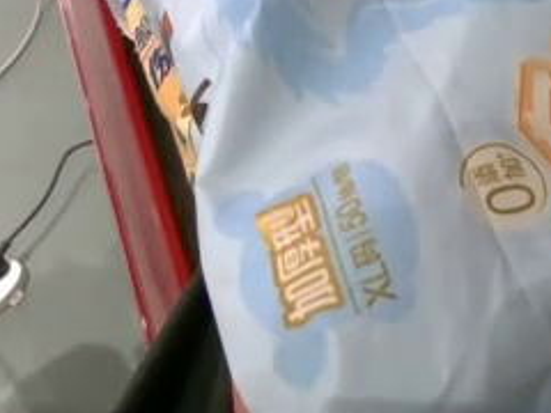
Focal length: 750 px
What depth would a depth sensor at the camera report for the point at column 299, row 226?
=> It's about 0.087m away.
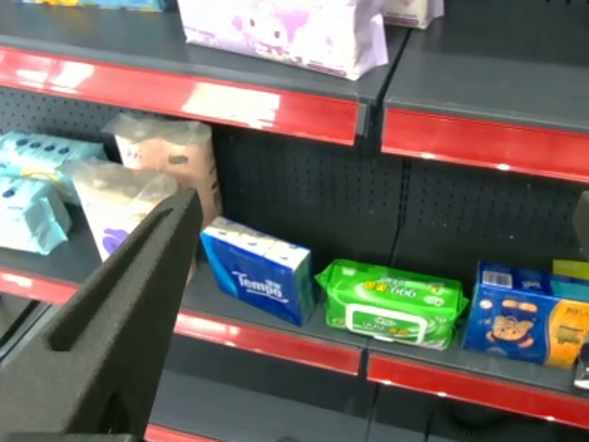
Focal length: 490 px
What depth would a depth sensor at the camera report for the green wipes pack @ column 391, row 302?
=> It's about 0.627m away.
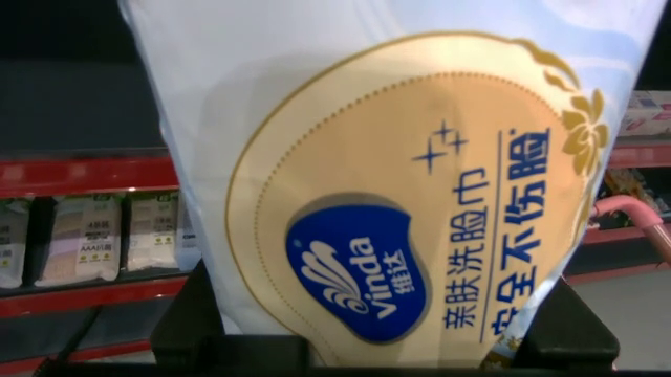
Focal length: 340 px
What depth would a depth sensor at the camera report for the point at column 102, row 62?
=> It's about 0.396m away.
